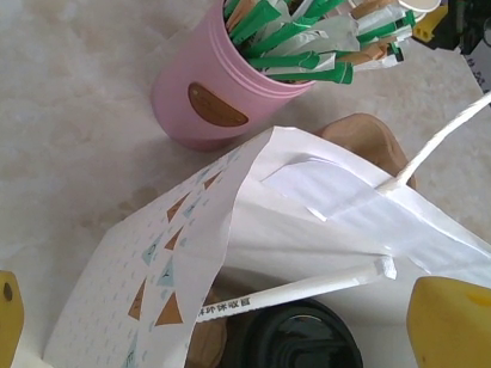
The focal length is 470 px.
Q: Need to align with the round black lid: what's my horizontal and vertical correction?
(1) 53 mm to the left, 194 mm up
(2) 53 mm to the left, 194 mm down
(3) 53 mm to the right, 194 mm up
(4) 53 mm to the right, 194 mm down
A: 4
Q: The round black lid — how far ahead of the fingertips along the approach axis?
(1) 252 mm
(2) 129 mm
(3) 495 mm
A: 2
